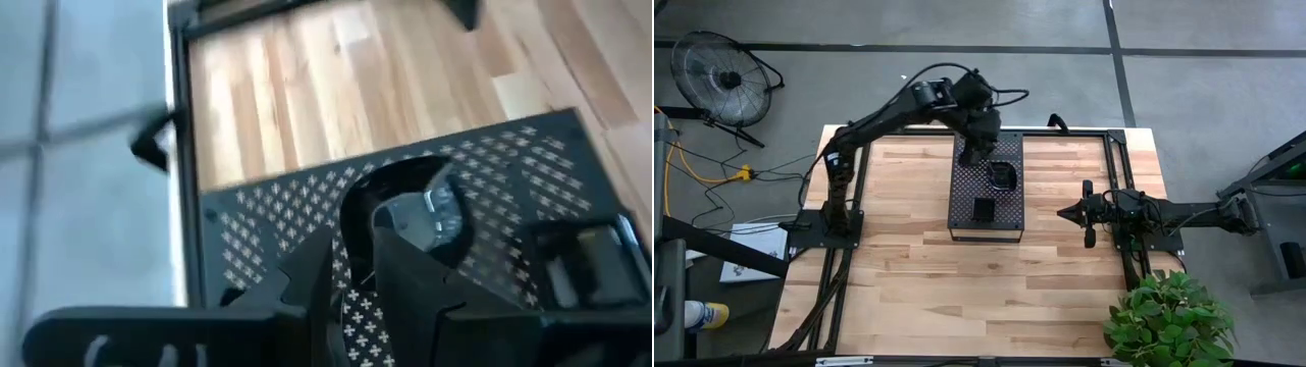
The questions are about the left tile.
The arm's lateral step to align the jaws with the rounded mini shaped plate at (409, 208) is 5 cm right.
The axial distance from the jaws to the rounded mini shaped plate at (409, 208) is 13 cm.
